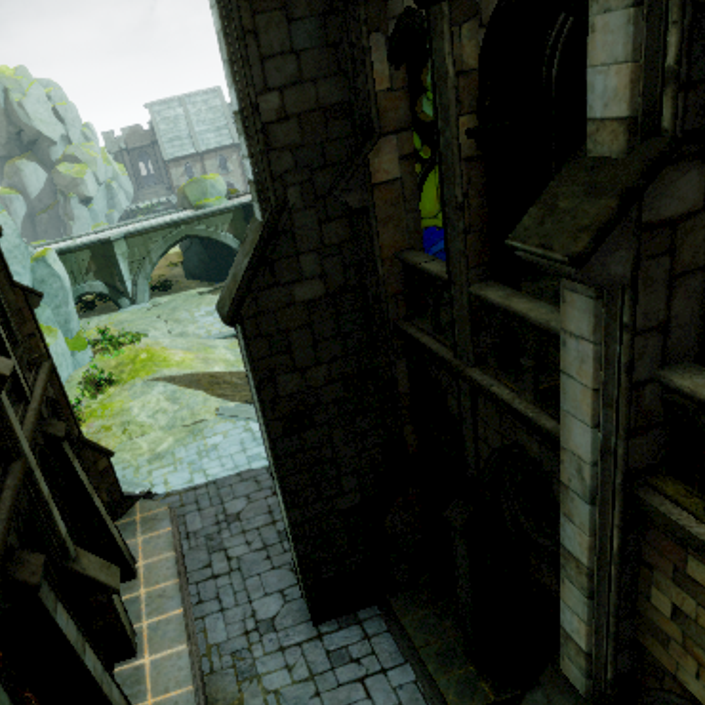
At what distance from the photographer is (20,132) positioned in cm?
6066

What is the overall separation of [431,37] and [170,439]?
59.0 ft

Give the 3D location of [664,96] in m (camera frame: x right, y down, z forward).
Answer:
(2.28, -1.91, 5.08)

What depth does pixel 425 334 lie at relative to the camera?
10.7 metres

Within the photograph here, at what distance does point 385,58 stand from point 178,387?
18429 millimetres

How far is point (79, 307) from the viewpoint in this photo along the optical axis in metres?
41.1

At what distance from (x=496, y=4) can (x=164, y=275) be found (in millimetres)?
41136

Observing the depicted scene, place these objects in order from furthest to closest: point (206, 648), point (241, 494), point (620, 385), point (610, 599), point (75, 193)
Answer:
point (75, 193) > point (241, 494) > point (206, 648) > point (610, 599) > point (620, 385)

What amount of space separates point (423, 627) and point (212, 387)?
15.8 metres

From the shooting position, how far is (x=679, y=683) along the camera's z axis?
689cm

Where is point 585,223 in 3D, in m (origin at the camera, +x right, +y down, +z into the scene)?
(1.80, -1.01, 5.23)

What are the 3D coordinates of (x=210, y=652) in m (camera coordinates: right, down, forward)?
(-3.25, 6.80, 13.13)

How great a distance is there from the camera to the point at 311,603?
1329 centimetres

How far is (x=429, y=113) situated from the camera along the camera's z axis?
5024cm

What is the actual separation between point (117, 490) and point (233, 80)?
1285 centimetres

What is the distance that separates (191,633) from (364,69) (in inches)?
482

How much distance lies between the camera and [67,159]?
61.9 m

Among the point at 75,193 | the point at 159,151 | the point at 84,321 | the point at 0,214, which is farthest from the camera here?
the point at 159,151

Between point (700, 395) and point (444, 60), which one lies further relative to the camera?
point (444, 60)

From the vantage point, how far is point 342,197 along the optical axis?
10.3m

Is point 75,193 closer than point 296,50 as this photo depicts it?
No

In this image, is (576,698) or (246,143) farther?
(246,143)

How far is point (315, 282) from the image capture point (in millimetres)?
10805
